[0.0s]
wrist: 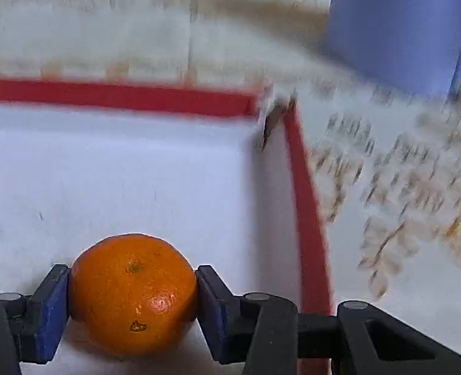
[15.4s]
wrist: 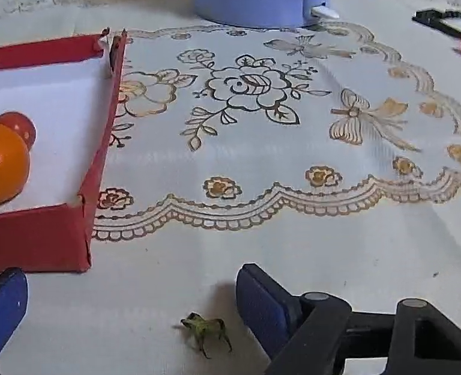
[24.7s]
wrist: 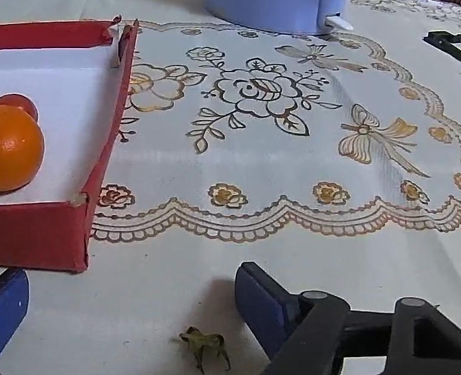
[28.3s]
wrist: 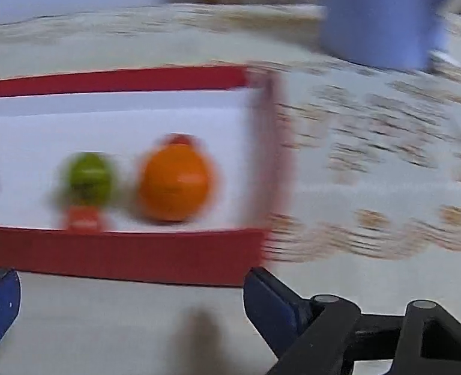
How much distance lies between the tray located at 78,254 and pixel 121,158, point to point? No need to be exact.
Approximately 11 centimetres
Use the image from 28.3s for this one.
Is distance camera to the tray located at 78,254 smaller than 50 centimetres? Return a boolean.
True
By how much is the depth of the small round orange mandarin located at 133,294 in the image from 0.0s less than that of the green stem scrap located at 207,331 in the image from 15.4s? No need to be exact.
3 centimetres
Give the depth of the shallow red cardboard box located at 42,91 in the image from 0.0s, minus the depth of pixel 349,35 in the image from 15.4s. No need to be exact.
-17 centimetres
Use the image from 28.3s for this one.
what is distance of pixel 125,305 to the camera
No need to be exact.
Approximately 19 centimetres
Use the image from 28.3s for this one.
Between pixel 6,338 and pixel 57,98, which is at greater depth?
Pixel 57,98
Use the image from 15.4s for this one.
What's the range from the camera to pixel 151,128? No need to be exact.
Approximately 27 centimetres
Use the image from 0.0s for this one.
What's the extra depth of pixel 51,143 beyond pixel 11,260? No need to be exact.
Approximately 6 centimetres
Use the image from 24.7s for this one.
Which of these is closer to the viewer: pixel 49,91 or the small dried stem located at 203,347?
The small dried stem located at 203,347
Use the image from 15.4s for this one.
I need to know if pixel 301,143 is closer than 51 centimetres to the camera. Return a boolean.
True
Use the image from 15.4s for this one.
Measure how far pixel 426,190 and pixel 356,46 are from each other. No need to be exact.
Approximately 20 centimetres
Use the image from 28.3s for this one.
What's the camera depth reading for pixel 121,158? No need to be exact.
Approximately 30 centimetres
